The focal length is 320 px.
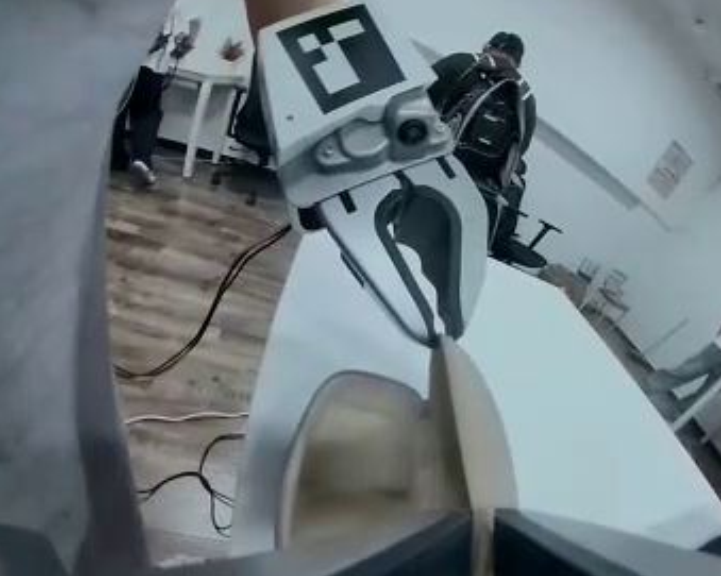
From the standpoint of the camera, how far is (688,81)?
187.6 cm

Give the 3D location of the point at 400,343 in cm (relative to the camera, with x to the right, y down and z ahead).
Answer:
(3.9, 5.4, 31.9)

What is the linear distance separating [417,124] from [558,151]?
3.171 meters

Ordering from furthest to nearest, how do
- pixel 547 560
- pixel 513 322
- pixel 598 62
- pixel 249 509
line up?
pixel 598 62, pixel 513 322, pixel 249 509, pixel 547 560

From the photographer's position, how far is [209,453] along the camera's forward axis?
0.894 metres

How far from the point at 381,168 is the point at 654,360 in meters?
3.824

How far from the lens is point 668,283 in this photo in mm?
2500

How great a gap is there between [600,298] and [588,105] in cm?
209.1

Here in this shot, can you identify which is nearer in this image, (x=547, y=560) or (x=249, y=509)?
(x=547, y=560)

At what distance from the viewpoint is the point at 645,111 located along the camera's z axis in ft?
7.074

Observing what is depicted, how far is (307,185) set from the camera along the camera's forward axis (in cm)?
18.5

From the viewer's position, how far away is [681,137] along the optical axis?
85.13 inches

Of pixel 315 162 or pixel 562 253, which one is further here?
pixel 562 253

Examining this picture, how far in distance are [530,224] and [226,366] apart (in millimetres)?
2860

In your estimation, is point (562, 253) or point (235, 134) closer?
point (235, 134)

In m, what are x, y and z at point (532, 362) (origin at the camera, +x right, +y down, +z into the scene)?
(0.224, 0.096, 0.375)

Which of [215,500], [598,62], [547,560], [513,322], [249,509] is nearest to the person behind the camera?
[547,560]

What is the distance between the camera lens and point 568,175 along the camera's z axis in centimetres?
264.2

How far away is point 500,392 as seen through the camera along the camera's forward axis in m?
0.305

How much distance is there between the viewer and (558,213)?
2851 millimetres

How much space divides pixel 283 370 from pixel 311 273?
0.152 meters

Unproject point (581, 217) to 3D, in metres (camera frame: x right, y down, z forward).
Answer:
(2.201, -0.835, 2.826)

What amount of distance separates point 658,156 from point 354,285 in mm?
3791
